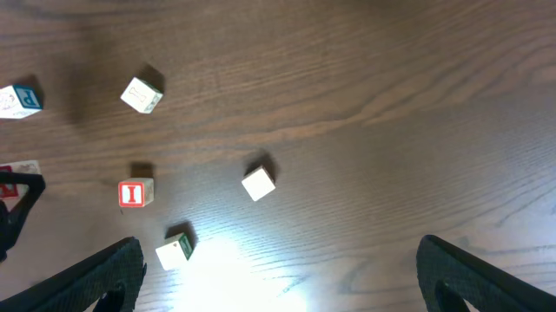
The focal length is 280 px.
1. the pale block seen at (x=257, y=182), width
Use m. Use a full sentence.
For the pale block seen at (x=257, y=182), the width is 0.032 m.
